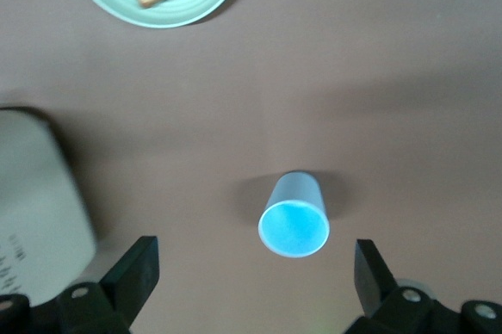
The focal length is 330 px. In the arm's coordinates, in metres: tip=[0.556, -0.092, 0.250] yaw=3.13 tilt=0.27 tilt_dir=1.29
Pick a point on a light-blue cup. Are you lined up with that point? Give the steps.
Light-blue cup: at (294, 224)
Going straight down, the gripper lands at: (284, 110)
Gap right in the picture ~ 0.012 m
Gap up in the picture ~ -0.138 m
Picture right, in the arm's axes = (cos(yaw), sin(yaw)) = (cos(3.13), sin(3.13)) = (-1.000, 0.012)
Picture up, in the arm's axes = (-sin(yaw), cos(yaw)) = (-0.012, -1.000)
Move = gap right * picture right + gap up * picture up = 0.012 * (-1.000, 0.012) + (-0.138) * (-0.012, -1.000) = (-0.010, 0.138) m
Target = tip + move = (0.556, -0.092) + (-0.010, 0.138) = (0.546, 0.046) m
Length of the move = sqrt((-0.010)**2 + 0.138**2) = 0.138 m
Lined up (within 0.02 m)? 0.138 >= 0.02, so no
